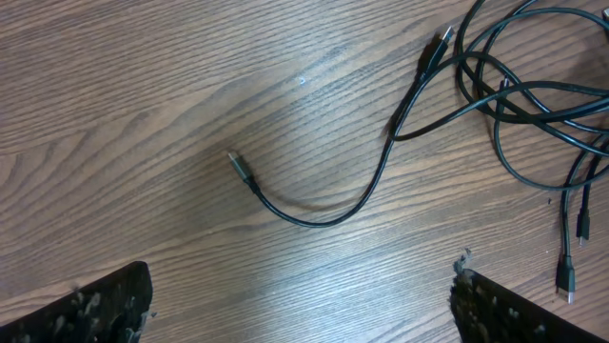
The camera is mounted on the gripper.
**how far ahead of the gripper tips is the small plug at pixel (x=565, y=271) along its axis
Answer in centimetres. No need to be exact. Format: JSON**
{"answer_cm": 17}

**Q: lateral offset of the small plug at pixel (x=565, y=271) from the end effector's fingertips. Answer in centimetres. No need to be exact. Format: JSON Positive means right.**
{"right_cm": 28}

